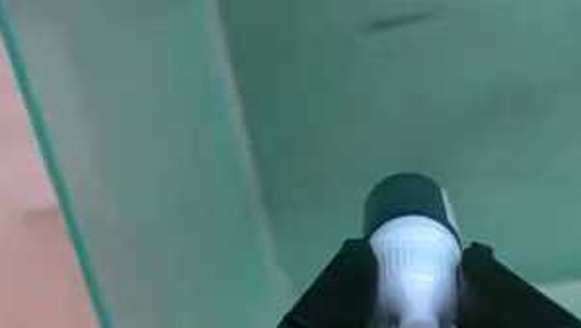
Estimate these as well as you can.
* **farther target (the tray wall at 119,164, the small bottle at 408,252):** tray wall
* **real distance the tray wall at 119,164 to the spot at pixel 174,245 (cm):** 2.3
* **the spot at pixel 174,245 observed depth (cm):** 15.6
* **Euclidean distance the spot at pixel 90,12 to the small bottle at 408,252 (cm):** 8.5
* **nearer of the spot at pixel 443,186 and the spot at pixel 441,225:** spot at pixel 441,225
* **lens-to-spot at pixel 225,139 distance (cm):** 14.7
